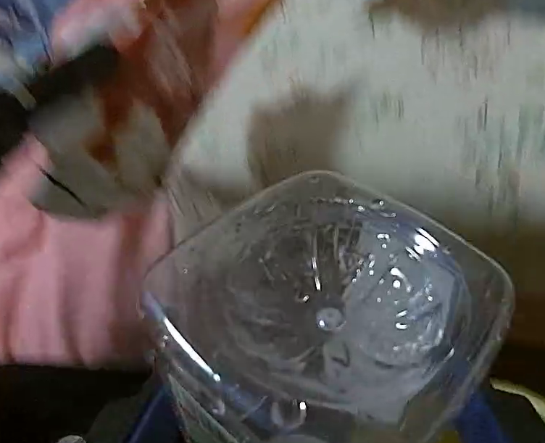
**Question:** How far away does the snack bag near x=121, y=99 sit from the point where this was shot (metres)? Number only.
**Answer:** 0.157

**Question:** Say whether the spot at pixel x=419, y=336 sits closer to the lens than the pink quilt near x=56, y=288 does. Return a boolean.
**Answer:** True

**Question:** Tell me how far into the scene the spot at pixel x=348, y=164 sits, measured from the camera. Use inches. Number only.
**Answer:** 8.2

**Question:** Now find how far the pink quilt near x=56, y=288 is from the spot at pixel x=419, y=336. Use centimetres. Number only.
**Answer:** 31.1

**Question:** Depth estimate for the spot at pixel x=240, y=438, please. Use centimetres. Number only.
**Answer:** 9.2

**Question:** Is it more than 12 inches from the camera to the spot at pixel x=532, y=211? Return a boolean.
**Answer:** False

